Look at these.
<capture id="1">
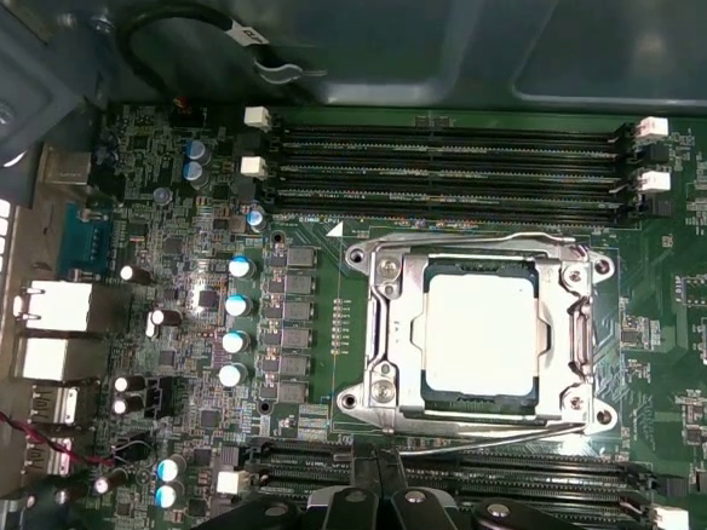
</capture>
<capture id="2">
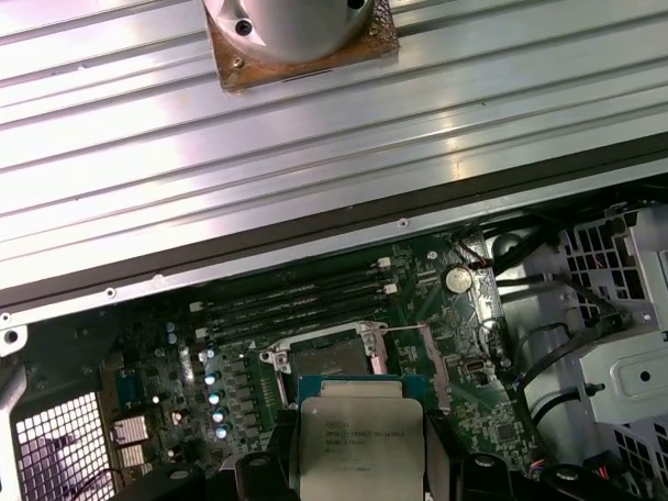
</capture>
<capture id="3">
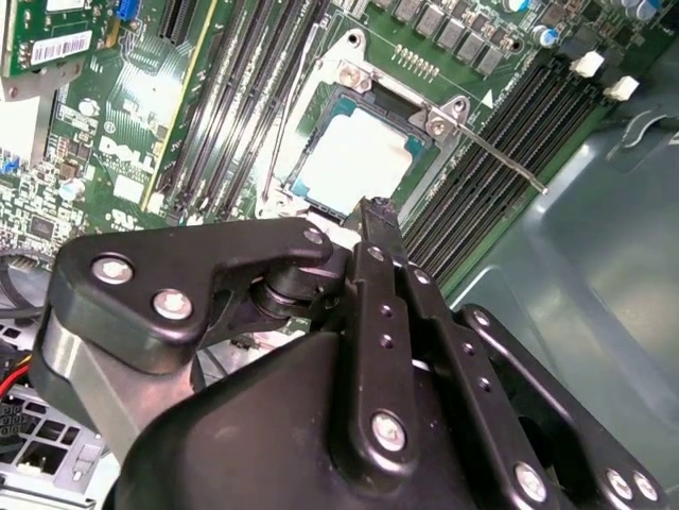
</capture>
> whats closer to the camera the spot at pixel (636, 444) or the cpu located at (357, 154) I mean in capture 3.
The spot at pixel (636, 444)
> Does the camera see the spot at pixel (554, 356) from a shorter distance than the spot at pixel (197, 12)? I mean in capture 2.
Yes
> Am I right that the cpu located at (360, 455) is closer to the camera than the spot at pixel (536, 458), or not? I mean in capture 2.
Yes
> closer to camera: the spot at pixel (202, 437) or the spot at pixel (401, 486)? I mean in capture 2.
The spot at pixel (401, 486)
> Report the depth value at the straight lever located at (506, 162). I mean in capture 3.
Approximately 203 mm
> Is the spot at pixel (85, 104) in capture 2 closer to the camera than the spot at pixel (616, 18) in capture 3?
No
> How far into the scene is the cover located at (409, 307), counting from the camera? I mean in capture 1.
Approximately 179 mm
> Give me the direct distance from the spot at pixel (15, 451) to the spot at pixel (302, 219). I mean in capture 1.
Approximately 132 mm
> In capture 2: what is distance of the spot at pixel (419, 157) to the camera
Approximately 374 mm
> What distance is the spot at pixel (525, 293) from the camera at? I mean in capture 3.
Approximately 199 mm
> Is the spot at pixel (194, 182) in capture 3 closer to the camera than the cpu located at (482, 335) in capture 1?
No
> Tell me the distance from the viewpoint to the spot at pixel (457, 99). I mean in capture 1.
Approximately 193 mm
